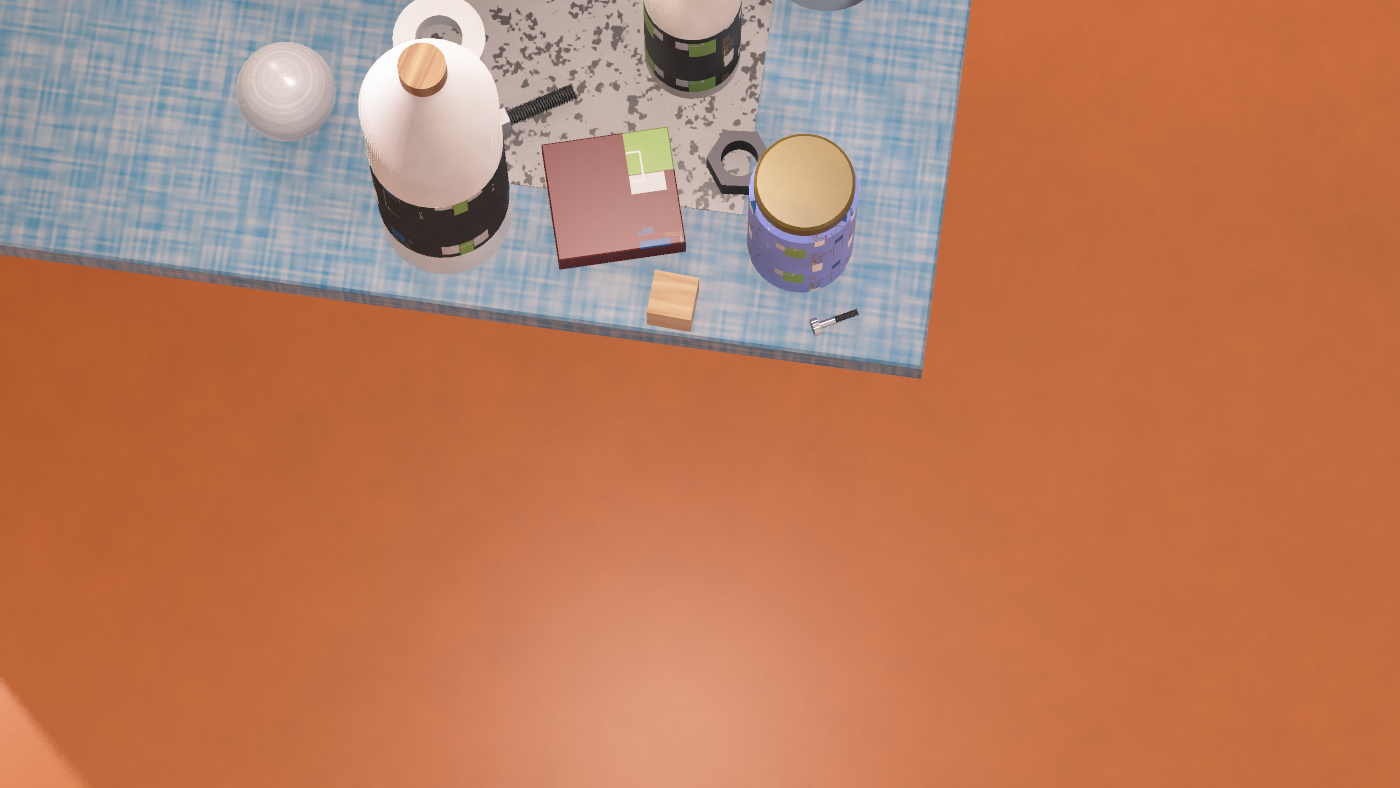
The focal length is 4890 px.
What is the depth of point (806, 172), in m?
3.142
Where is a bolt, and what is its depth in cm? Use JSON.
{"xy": [830, 321], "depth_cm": 325.7}
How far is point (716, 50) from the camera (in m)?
3.216
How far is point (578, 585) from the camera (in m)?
4.144
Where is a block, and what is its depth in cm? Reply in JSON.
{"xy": [672, 300], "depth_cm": 323.8}
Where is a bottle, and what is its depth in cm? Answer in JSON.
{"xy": [436, 155], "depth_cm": 303.7}
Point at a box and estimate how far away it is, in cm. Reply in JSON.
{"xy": [613, 198], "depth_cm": 326.2}
